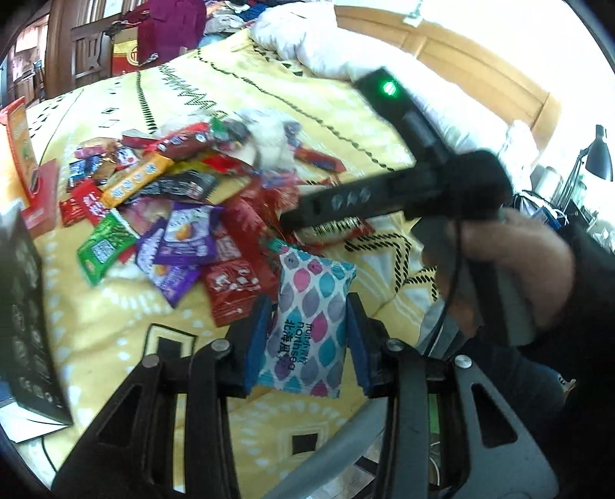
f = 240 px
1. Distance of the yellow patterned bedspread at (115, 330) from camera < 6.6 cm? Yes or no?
no
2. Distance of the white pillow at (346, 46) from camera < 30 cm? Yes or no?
no
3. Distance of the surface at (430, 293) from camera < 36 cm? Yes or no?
yes
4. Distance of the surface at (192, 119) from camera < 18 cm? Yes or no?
no
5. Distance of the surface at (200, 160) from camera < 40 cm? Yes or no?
yes
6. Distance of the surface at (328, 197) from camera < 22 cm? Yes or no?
yes
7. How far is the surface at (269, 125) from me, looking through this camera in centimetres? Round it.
roughly 30 cm
